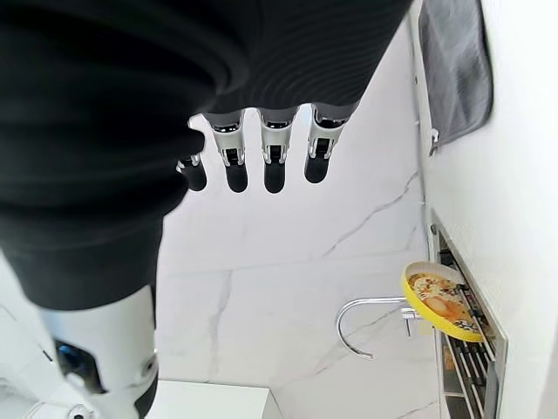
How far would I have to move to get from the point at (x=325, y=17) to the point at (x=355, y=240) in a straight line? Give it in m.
0.687 m

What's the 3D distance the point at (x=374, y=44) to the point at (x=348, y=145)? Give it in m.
0.606 m

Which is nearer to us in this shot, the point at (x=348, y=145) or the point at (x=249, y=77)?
the point at (x=249, y=77)

